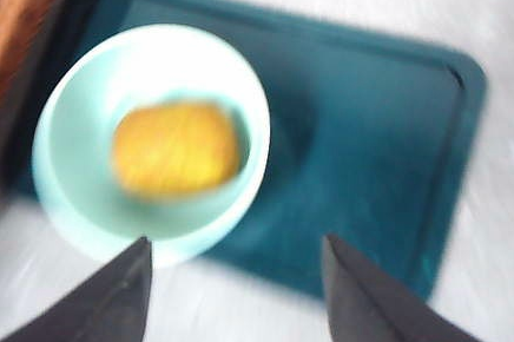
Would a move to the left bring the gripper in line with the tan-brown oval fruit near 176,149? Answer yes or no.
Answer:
Yes
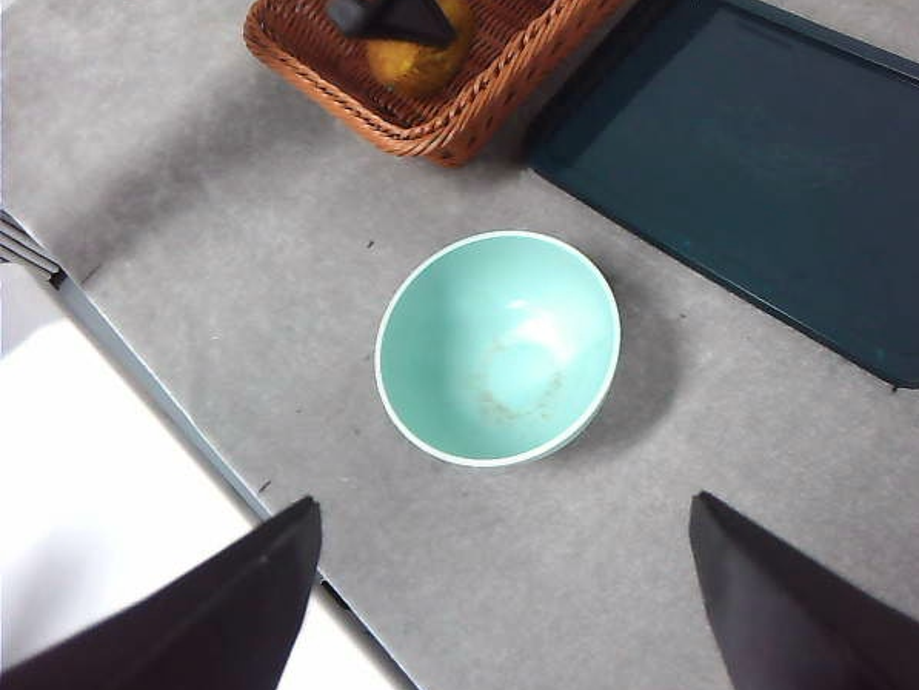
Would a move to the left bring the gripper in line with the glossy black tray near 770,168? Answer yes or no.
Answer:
No
